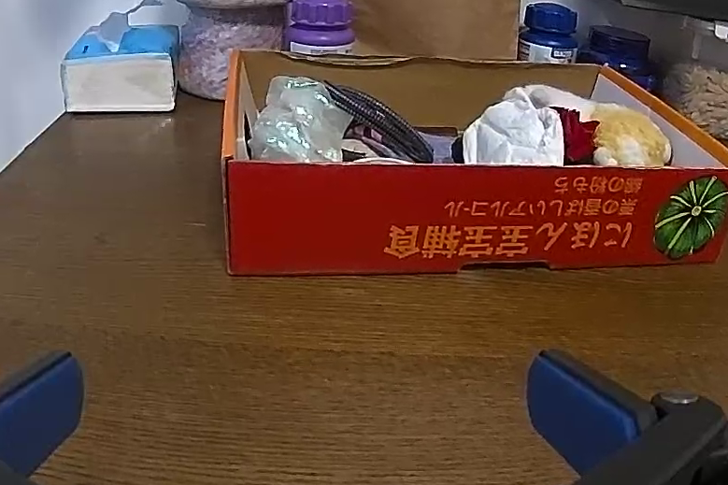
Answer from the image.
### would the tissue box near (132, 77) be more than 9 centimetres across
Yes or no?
no

